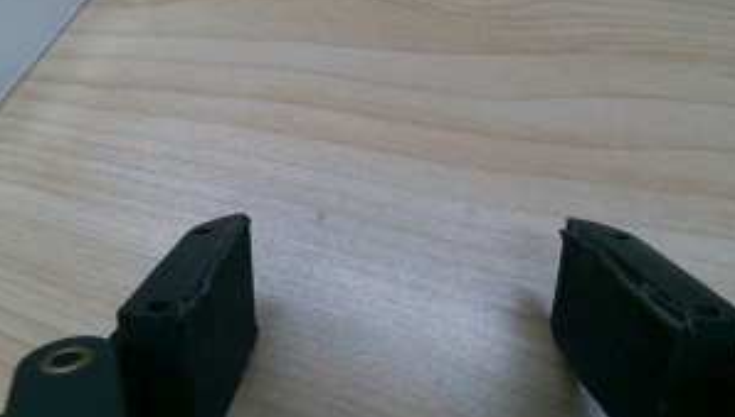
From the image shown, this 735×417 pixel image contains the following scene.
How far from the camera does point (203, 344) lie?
2.71 inches

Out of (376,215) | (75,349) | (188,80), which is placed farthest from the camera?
(188,80)

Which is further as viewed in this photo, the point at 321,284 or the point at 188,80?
the point at 188,80

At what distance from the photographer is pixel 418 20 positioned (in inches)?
6.11

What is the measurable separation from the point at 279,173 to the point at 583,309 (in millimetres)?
73

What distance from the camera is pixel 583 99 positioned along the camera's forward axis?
0.461ft

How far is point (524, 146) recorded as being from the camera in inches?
5.20

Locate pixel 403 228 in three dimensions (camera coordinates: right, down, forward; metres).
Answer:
(0.008, 0.004, 0.119)

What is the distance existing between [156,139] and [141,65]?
0.03 meters

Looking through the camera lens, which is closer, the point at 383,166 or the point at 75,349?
the point at 75,349

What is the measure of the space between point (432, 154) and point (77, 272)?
0.08m

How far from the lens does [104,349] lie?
6.3 cm

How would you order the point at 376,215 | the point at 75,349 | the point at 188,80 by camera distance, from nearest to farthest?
the point at 75,349
the point at 376,215
the point at 188,80

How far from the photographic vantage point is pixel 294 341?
10.5cm

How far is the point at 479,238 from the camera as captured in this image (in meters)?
0.12

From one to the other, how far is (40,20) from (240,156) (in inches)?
2.69

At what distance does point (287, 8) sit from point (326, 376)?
4.19 inches

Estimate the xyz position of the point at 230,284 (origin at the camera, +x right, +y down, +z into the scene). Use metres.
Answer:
(-0.021, 0.012, 0.080)

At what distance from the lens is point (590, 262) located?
0.08 meters

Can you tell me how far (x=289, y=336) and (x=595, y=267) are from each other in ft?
0.19

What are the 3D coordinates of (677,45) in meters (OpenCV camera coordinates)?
(0.086, -0.045, 0.152)

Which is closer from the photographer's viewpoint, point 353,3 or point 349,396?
point 349,396

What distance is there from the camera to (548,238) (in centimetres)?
11.9
